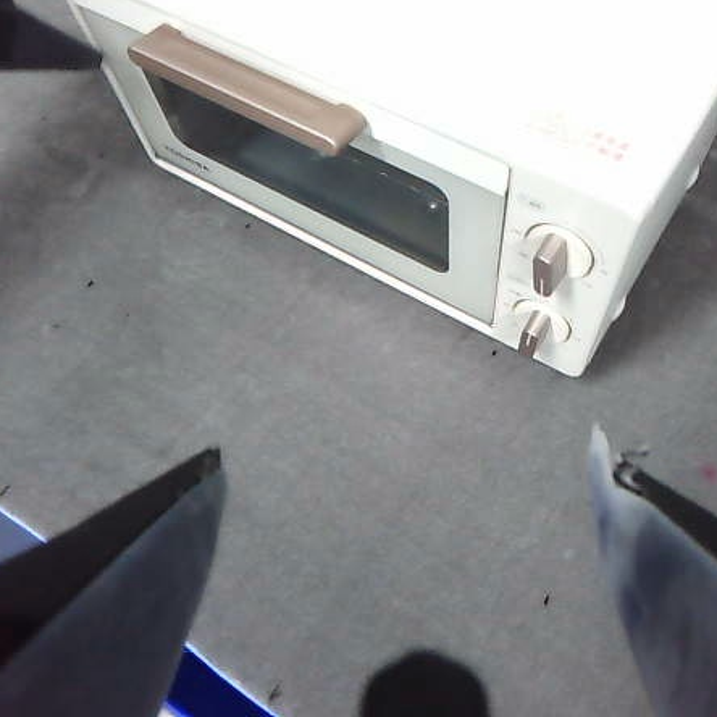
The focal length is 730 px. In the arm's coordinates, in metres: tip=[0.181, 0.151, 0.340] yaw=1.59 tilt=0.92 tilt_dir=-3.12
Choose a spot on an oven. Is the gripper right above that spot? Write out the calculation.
Oven: at (530, 88)
Going straight down, the gripper lands at: (406, 675)
Error right in the image ≈ 0.053 m
Error up in the image ≈ 0.230 m
Image right, in the arm's axes = (cos(yaw), sin(yaw)) = (cos(1.59), sin(1.59)) = (-0.019, 1.000)
Image up, in the arm's axes = (-sin(yaw), cos(yaw)) = (-1.000, -0.019)
Move = error right × image right + error up × image up = 0.053 × (-0.019, 1.000) + 0.230 × (-1.000, -0.019) = (-0.231, 0.049) m
Target = tip + move = (0.181, 0.151) + (-0.231, 0.049) = (-0.050, 0.200) m
Distance to move = √((-0.231)² + 0.049²) = 0.236 m
Lined up (within 0.02 m)? 0.236 ≥ 0.02, so no
